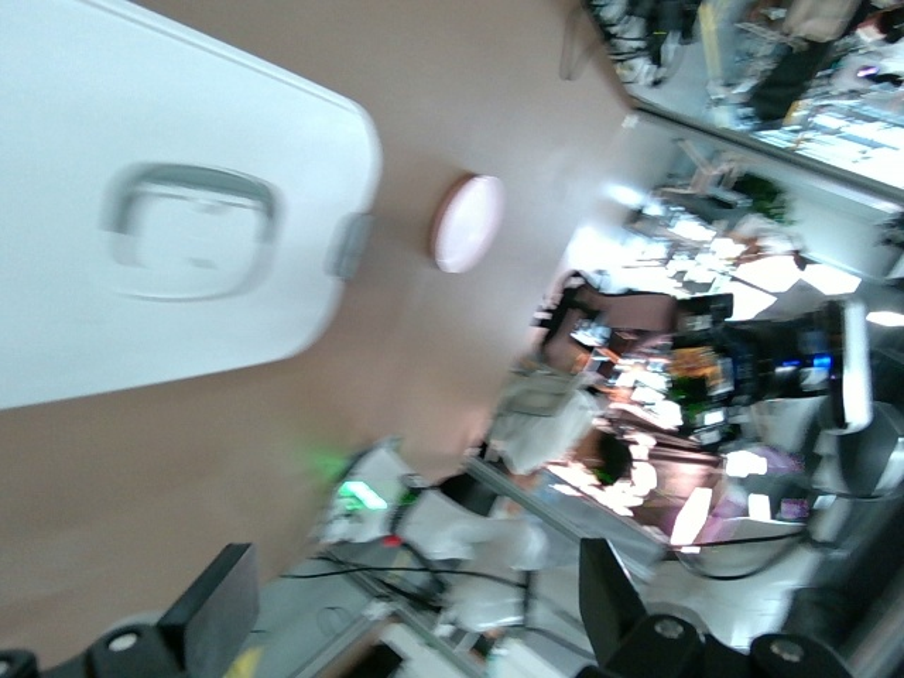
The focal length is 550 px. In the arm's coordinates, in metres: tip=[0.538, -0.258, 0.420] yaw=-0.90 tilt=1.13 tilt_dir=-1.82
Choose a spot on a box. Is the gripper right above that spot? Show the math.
Box: pixel (157, 240)
Spot straight below the gripper: left of the picture
Error right in the picture ≈ 0.064 m
Error up in the picture ≈ -0.061 m
Picture right, in the arm's axes = (cos(yaw), sin(yaw)) = (cos(-0.90), sin(-0.90)) = (0.622, -0.783)
Picture up, in the arm's axes = (-sin(yaw), cos(yaw)) = (0.783, 0.622)
Move = error right × picture right + error up × picture up = 0.064 × (0.622, -0.783) + (-0.061) × (0.783, 0.622) = (-0.008, -0.088) m
Target = tip + move = (0.538, -0.258) + (-0.008, -0.088) = (0.530, -0.346) m
Length of the move = √((-0.008)² + (-0.088)²) = 0.088 m
Lined up (within 0.02 m)? 0.088 ≥ 0.02, so no
